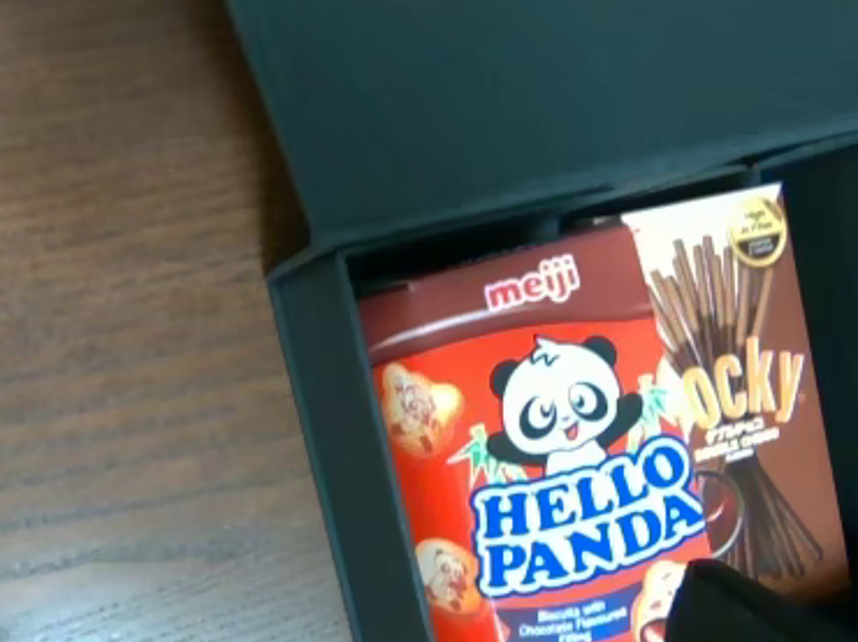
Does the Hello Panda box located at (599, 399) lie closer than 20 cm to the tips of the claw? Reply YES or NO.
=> YES
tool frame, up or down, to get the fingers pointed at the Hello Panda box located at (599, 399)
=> down
